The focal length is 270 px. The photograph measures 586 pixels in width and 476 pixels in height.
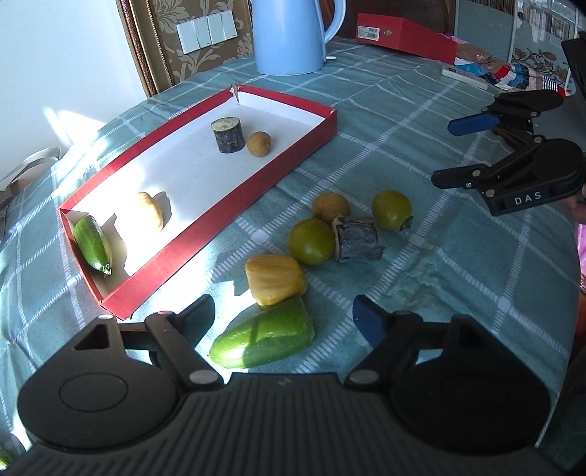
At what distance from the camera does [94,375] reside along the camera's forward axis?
0.166 feet

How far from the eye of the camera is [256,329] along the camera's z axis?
153 millimetres

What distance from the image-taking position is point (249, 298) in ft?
0.66

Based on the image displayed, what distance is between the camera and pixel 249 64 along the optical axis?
1.830ft

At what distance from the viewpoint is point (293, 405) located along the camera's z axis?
0.05 meters

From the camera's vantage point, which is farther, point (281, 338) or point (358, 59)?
point (358, 59)

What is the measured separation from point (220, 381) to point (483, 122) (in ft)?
0.95

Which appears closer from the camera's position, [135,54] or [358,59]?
[135,54]

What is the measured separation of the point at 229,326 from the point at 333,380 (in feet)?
0.47

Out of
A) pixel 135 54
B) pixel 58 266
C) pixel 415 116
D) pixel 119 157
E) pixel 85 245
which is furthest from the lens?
pixel 135 54

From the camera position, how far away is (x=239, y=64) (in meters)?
0.56

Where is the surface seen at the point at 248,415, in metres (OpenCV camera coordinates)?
(-0.008, 0.038, 0.047)

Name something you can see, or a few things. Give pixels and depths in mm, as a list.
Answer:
- brown round fruit [330, 207]: 219 mm
- red tray [293, 165]: 281 mm
- checked tablecloth [421, 147]: 303 mm
- small cucumber [93, 244]: 205 mm
- dark bark-covered stub [356, 240]: 191 mm

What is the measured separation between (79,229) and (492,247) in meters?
0.40

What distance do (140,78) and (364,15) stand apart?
0.63 metres

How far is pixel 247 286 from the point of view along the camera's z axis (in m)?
0.21

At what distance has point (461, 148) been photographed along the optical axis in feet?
0.99

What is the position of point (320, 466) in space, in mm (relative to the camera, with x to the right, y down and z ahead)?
(6, 41, 35)
